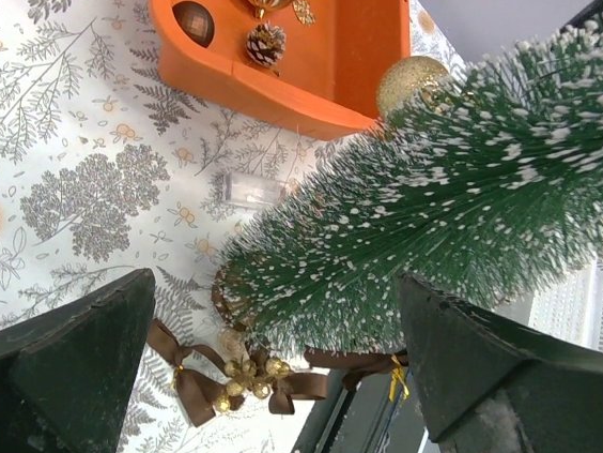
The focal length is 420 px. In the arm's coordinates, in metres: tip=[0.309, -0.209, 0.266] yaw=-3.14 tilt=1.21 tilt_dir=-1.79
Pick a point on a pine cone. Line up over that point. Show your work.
Pine cone: pixel (265, 43)
Where the gripper would land: (124, 317)
Offset right in the picture ≈ 0.102 m
Offset up in the picture ≈ 0.290 m
Picture right, in the arm's axes = (cos(yaw), sin(yaw)) = (cos(-3.14), sin(-3.14)) = (-1.000, -0.002)
Picture up, in the arm's axes = (-sin(yaw), cos(yaw)) = (0.002, -1.000)
Move = offset right * picture right + offset up * picture up = 0.102 * (-1.000, -0.002) + 0.290 * (0.002, -1.000) = (-0.101, -0.290) m
Target = tip + move = (0.309, -0.209) + (-0.101, -0.290) = (0.208, -0.499) m
Length of the move = sqrt((-0.101)^2 + (-0.290)^2) = 0.307 m
Lined up before the move (within 0.02 m)? 0.307 >= 0.02, so no
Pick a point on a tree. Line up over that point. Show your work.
Tree: pixel (448, 212)
Where the gripper would land: (124, 317)
Offset right in the picture ≈ 0.042 m
Offset up in the picture ≈ 0.021 m
Picture right, in the arm's axes = (cos(yaw), sin(yaw)) = (cos(-3.14), sin(-3.14)) = (-1.000, -0.002)
Picture up, in the arm's axes = (-sin(yaw), cos(yaw)) = (0.002, -1.000)
Move = offset right * picture right + offset up * picture up = 0.042 * (-1.000, -0.002) + 0.021 * (0.002, -1.000) = (-0.042, -0.021) m
Target = tip + move = (0.309, -0.209) + (-0.042, -0.021) = (0.267, -0.230) m
Length of the move = sqrt((-0.042)^2 + (-0.021)^2) = 0.047 m
Lined up before the move (within 0.02 m)? 0.047 >= 0.02, so no
